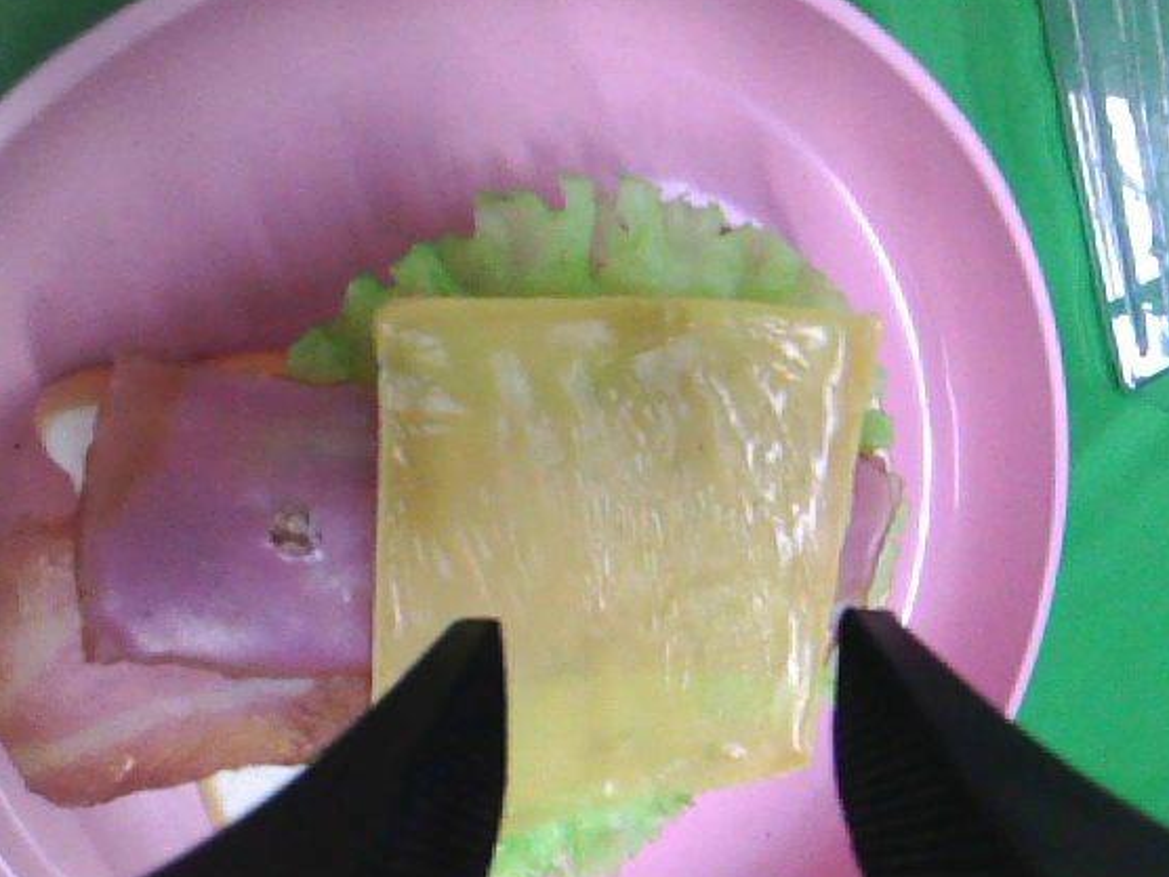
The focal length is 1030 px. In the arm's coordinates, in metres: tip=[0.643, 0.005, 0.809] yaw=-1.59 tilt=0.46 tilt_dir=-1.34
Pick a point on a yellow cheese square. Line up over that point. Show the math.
Yellow cheese square: at (614, 476)
Where the gripper would land: (536, 556)
Error right in the picture ≈ 0.013 m
Error up in the picture ≈ 0.010 m
Picture right, in the arm's axes = (cos(yaw), sin(yaw)) = (cos(-1.59), sin(-1.59)) = (-0.019, -1.000)
Picture up, in the arm's axes = (-sin(yaw), cos(yaw)) = (1.000, -0.019)
Move = error right · picture right + error up · picture up = 0.013 · (-0.019, -1.000) + 0.010 · (1.000, -0.019) = (0.010, -0.013) m
New position = tip + move = (0.643, 0.005) + (0.010, -0.013) = (0.653, -0.008) m
Length of the move = √(0.010² + (-0.013)²) = 0.016 m
Lined up before moving (within 0.02 m)? 0.016 < 0.02, so yes
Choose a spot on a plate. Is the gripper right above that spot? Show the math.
Plate: at (244, 144)
Where the gripper would land: (536, 556)
Error right in the picture ≈ -0.034 m
Error up in the picture ≈ 0.059 m
Picture right, in the arm's axes = (cos(yaw), sin(yaw)) = (cos(-1.59), sin(-1.59)) = (-0.019, -1.000)
Picture up, in the arm's axes = (-sin(yaw), cos(yaw)) = (1.000, -0.019)
Move = error right · picture right + error up · picture up = -0.034 · (-0.019, -1.000) + 0.059 · (1.000, -0.019) = (0.060, 0.033) m
New position = tip + move = (0.643, 0.005) + (0.060, 0.033) = (0.703, 0.038) m
Length of the move = √(0.060² + 0.033²) = 0.068 m
Lined up (within 0.02 m)? 0.068 ≥ 0.02, so no
